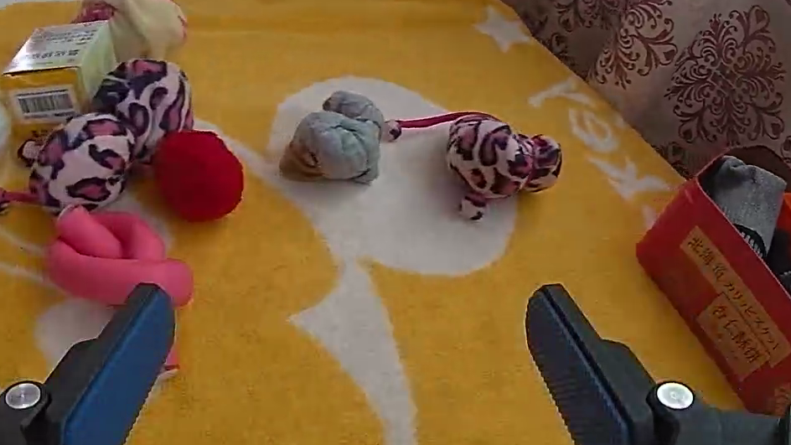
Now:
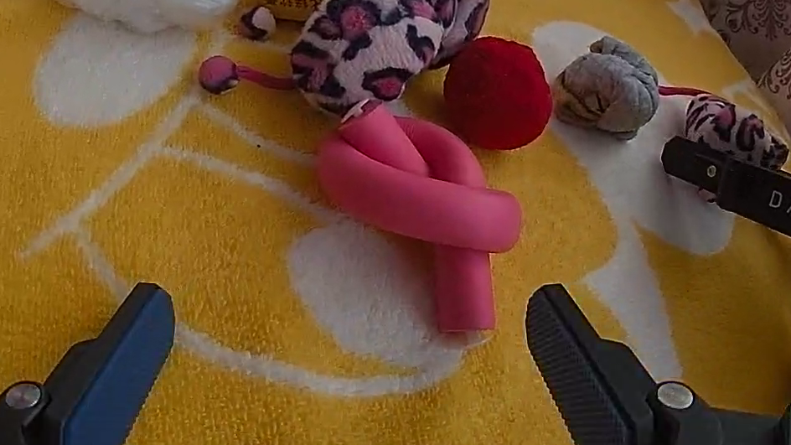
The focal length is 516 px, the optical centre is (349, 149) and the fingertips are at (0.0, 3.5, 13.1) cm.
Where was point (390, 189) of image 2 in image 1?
[87, 270]
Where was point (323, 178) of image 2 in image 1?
[46, 267]
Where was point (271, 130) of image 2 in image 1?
[31, 235]
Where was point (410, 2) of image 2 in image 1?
[92, 126]
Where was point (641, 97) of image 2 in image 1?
[346, 145]
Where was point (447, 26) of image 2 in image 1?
[140, 132]
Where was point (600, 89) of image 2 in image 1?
[308, 146]
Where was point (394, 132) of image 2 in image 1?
[90, 227]
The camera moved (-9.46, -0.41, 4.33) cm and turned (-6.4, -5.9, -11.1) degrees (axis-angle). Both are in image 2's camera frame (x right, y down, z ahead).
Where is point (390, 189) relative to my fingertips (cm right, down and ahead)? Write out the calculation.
Match in image 1: (87, 270)
Lens distortion: too large to triangulate
Estimated depth ≈ 12.8 cm
Right of the camera = (x - centre x) * depth / focal length = (390 - 349) * 12.8 / 516 = 1.0 cm
Down from the camera = (y - centre y) * depth / focal length = (189 - 149) * 12.8 / 516 = 1.0 cm
From the fingertips = (right, down, depth) - fingertips = (1.0, 1.0, 12.8) - (0.0, 3.5, 13.1) = (1.0, -2.5, -0.3) cm
Between the fingers? no
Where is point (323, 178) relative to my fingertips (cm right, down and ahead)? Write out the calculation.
Match in image 1: (46, 267)
Lens distortion: too large to triangulate
Estimated depth ≈ 14.0 cm
Right of the camera = (x - centre x) * depth / focal length = (323 - 349) * 14.0 / 516 = -0.7 cm
Down from the camera = (y - centre y) * depth / focal length = (178 - 149) * 14.0 / 516 = 0.8 cm
From the fingertips = (right, down, depth) - fingertips = (-0.7, 0.8, 14.0) - (0.0, 3.5, 13.1) = (-0.7, -2.7, 0.9) cm
Between the fingers? no
